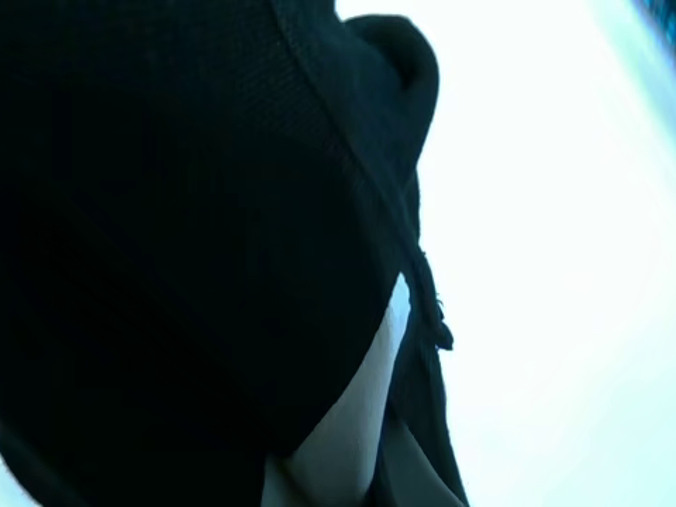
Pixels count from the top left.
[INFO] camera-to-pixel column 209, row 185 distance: 6.8 centimetres.
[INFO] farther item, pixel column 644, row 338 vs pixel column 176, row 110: Pixel column 644, row 338.
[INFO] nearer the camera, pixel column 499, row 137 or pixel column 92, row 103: Pixel column 92, row 103.
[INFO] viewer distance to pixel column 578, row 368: 30.4 centimetres.
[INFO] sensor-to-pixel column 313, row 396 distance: 8.0 centimetres.
